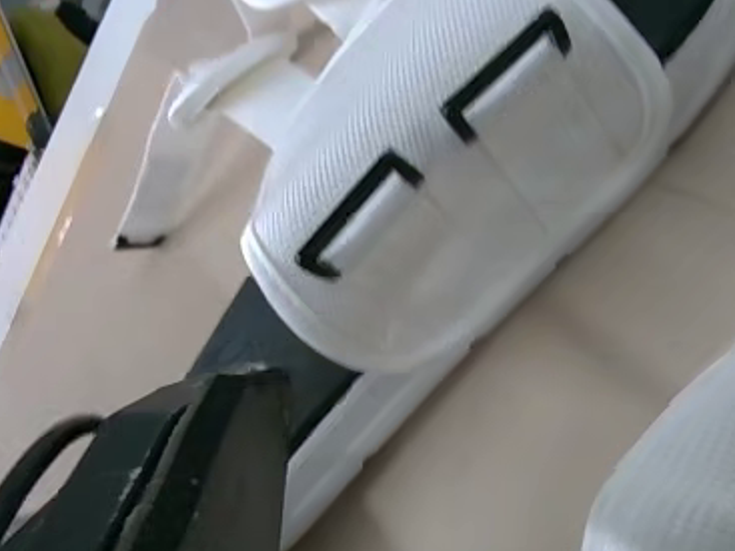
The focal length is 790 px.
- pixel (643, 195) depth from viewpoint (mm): 176
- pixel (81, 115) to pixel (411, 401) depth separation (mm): 329
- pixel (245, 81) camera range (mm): 230
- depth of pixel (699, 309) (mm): 154
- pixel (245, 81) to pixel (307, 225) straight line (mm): 82
